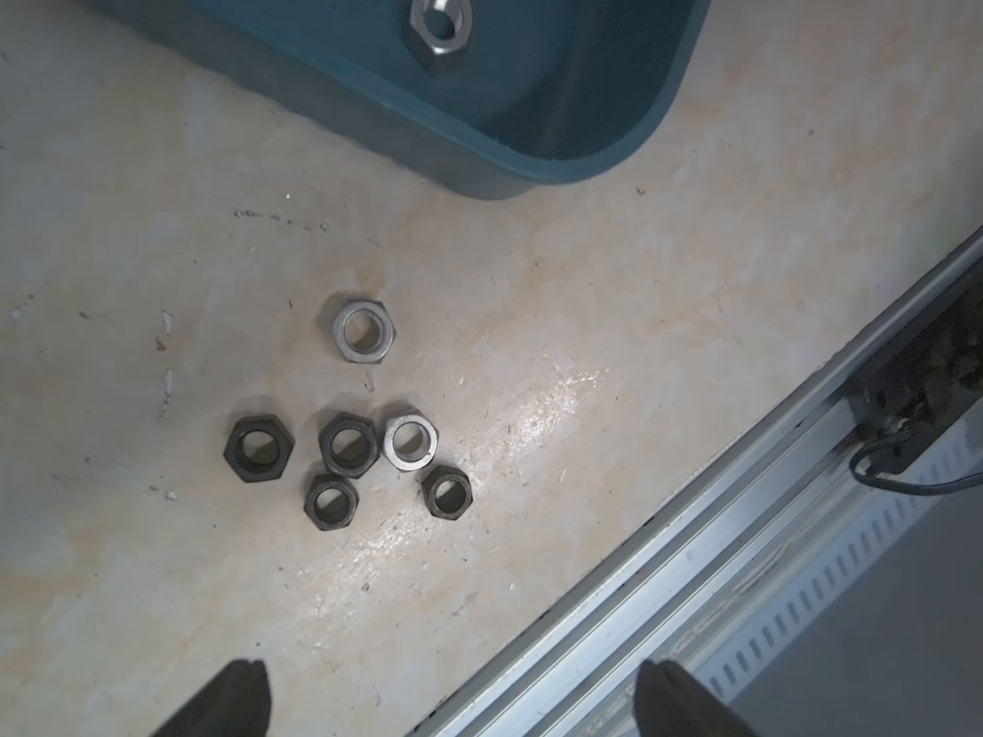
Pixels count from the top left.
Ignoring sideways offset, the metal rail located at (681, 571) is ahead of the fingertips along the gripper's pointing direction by 0.13 m.
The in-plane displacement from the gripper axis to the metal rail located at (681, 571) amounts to 0.14 m right and 0.10 m down.
